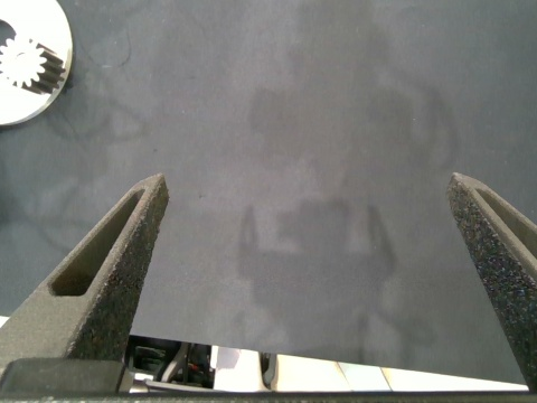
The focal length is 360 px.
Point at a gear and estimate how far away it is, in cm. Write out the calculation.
Location: (30, 65)
Edges: (20, 87), (41, 45)
Span in pixels = sqrt((41 - 20)**2 + (87 - 45)**2) = 47 px
Physical span ~ 3.8 cm
Depth = focal length * physical span / span in pixels = 360 * 3.8 / 47 = 29.1 cm
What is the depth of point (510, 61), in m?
0.29
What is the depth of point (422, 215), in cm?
30.4
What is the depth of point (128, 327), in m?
0.09
